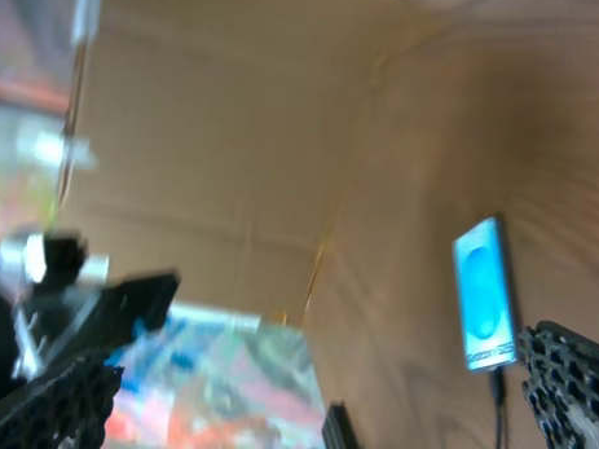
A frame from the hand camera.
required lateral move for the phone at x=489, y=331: right
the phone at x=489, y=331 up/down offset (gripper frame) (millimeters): down: 189
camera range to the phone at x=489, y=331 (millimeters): 388
